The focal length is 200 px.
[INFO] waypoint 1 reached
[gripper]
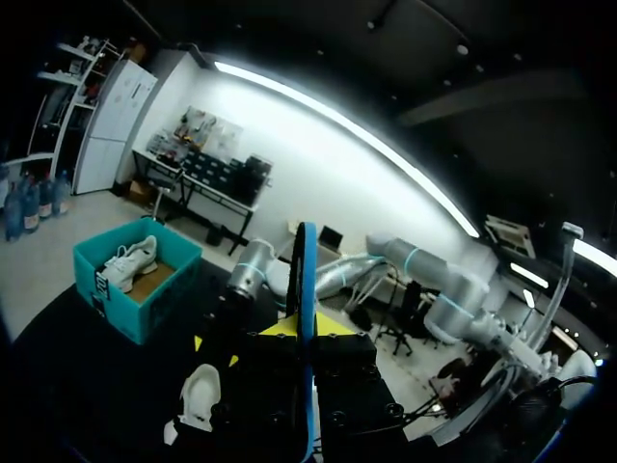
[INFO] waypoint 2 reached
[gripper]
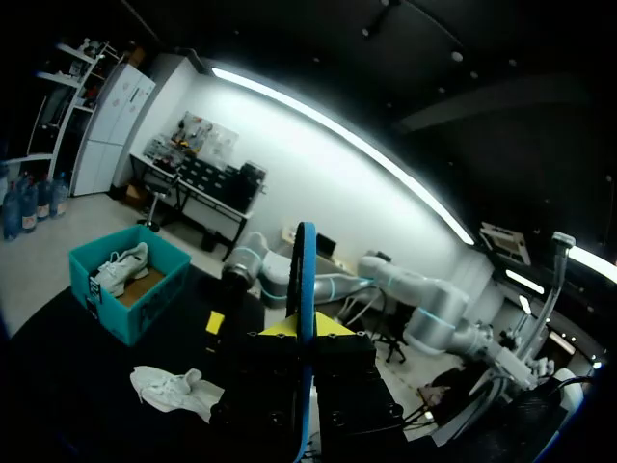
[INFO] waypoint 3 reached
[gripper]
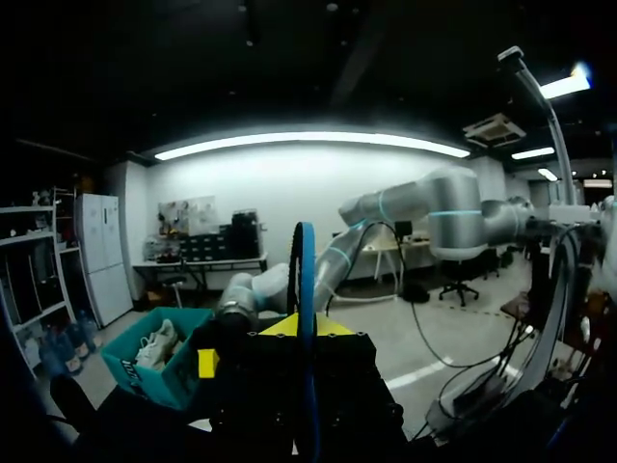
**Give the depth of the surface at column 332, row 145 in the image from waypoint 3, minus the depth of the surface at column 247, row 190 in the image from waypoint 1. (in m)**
0.50 meters

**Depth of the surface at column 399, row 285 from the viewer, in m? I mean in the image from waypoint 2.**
0.52 meters

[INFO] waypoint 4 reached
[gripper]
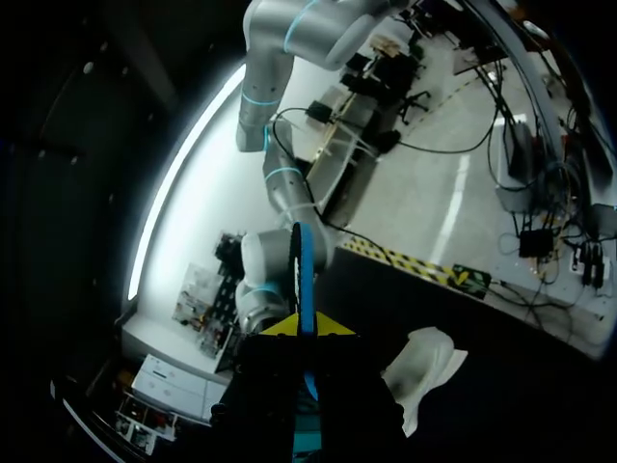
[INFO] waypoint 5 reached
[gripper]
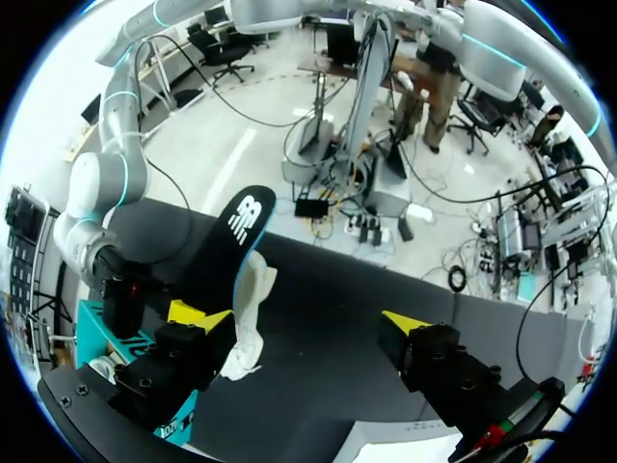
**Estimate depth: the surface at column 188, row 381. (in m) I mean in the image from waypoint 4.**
2.13 meters

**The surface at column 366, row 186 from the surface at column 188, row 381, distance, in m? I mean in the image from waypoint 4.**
3.94 meters

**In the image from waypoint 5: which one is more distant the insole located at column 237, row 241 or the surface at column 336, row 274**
the surface at column 336, row 274

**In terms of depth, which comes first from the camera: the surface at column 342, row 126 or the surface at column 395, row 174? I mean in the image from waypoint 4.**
the surface at column 395, row 174

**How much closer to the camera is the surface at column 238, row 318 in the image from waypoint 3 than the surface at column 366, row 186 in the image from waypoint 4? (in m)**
2.25 meters

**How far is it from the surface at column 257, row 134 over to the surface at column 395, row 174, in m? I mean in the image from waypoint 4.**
1.99 meters

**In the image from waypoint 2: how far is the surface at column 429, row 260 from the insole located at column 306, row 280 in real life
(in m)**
4.46 meters

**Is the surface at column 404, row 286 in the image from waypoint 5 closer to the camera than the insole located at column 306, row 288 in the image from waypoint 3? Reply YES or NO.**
NO

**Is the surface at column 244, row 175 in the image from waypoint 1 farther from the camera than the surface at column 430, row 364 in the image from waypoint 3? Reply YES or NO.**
YES

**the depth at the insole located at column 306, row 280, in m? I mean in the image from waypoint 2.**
0.09 meters

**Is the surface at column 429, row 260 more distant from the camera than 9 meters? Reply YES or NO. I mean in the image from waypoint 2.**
NO

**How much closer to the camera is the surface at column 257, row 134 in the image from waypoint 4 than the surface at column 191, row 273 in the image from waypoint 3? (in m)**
2.35 meters

